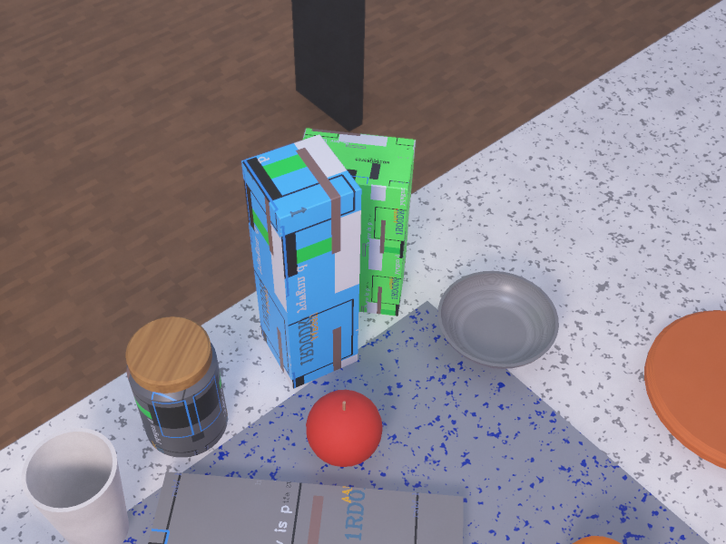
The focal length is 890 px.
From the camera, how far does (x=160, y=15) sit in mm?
2233

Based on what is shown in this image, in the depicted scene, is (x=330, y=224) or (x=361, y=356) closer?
(x=330, y=224)

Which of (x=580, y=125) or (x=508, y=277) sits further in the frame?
(x=580, y=125)

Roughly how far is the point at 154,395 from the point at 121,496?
0.249 feet

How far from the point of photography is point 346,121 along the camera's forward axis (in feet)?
6.37

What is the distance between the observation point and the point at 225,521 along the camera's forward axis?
0.69 m

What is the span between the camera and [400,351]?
2.657 ft

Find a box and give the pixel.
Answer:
[305, 257]

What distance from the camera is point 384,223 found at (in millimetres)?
744

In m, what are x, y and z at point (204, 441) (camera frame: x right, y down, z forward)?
(-0.129, 0.138, 0.722)

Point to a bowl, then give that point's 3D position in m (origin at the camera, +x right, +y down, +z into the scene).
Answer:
(497, 319), at (0.126, 0.045, 0.830)

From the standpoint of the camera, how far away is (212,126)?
1963 mm

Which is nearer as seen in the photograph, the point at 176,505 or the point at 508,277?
the point at 176,505

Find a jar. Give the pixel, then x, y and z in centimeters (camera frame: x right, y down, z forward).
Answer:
(177,386), at (-13.7, 8.5, 65.7)

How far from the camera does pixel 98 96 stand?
6.638ft

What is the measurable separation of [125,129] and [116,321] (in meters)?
0.53

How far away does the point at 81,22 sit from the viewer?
7.250 ft

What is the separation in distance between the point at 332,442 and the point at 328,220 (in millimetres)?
179

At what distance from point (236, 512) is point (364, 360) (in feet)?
0.60

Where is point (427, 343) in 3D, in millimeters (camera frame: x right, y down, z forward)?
(60, 66, 816)
